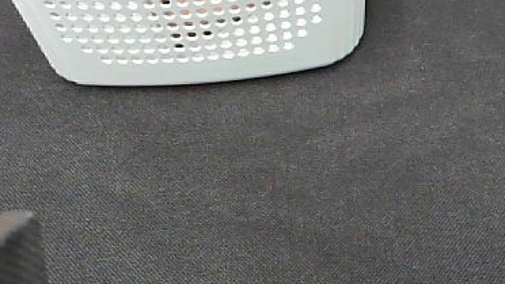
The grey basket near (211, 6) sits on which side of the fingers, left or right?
Left
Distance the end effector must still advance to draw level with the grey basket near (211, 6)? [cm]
~30.8 cm
